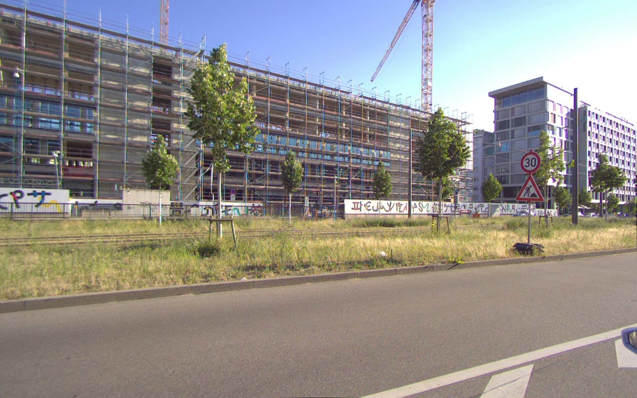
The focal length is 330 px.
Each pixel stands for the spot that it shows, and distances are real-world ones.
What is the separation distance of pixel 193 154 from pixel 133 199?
11010 millimetres

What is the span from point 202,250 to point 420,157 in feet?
33.3

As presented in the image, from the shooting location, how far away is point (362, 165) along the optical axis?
56.1 meters

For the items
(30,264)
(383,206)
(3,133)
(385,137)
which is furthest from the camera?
(385,137)

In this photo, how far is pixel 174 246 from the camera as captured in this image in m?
8.59

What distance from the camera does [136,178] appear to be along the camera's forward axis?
3777cm

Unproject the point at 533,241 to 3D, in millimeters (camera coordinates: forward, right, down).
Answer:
(11218, 7308, 1330)

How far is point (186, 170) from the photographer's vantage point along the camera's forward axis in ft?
139

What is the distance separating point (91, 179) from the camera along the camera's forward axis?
3640 cm

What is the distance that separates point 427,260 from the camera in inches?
301

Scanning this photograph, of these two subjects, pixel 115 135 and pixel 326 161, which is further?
pixel 326 161

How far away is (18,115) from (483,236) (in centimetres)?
4502

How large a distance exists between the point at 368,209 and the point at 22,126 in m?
42.4

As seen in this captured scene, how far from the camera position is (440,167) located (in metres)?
14.9

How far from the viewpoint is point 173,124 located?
41.5m

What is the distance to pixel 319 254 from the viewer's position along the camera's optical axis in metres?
8.24

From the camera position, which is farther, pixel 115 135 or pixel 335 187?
pixel 335 187

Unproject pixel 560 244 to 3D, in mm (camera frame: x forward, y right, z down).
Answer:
(10210, 7499, 1300)

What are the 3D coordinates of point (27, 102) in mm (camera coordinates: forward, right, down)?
(33228, -29897, -9629)

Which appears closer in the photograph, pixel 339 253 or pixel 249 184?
pixel 339 253

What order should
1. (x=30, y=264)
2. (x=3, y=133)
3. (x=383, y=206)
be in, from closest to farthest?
1. (x=30, y=264)
2. (x=3, y=133)
3. (x=383, y=206)

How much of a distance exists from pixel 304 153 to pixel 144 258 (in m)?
43.7

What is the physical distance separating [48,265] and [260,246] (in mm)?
4377
